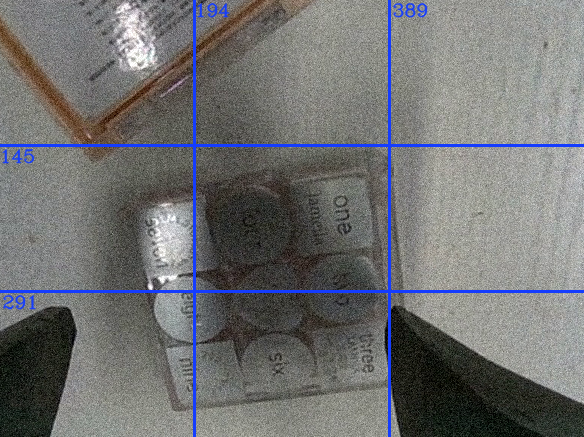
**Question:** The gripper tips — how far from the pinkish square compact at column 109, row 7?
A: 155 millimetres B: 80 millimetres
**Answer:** B

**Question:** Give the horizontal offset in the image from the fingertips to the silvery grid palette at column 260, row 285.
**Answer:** right 8 millimetres

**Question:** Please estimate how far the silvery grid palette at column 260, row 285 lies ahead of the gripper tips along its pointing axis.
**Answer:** 12 millimetres

